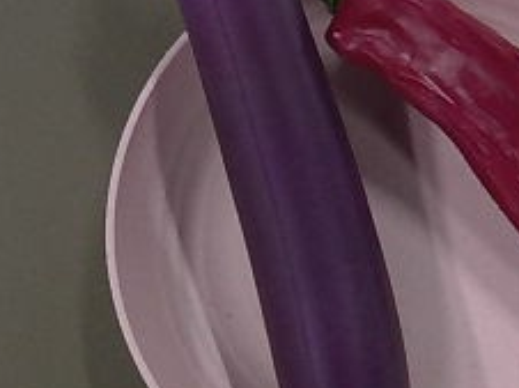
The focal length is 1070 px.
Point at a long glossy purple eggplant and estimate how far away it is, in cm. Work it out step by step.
Position in the image: (306, 219)
Opposite edges: (218, 137), (333, 105)
Size in the image = sqrt((333 - 218)^2 + (137 - 105)^2) = 119 px
True size ≈ 3.7 cm
Distance from the camera = focal length * true size / size in the image = 1070 * 3.7 / 119 = 33.3 cm
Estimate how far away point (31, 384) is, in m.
0.37
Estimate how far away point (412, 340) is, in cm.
34.9
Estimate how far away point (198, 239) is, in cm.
36.3
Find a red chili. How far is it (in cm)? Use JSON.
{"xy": [490, 97], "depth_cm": 32.7}
